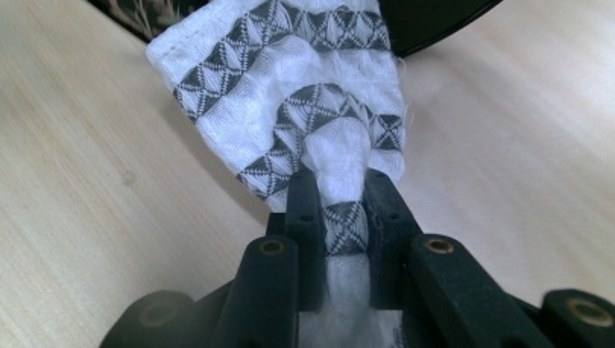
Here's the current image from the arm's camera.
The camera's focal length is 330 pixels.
less depth (point (143, 148) vs point (374, 211)) ... point (374, 211)
less depth (point (415, 64) vs point (97, 207)) ... point (97, 207)
less depth (point (450, 56) vs point (5, 294)) ... point (5, 294)
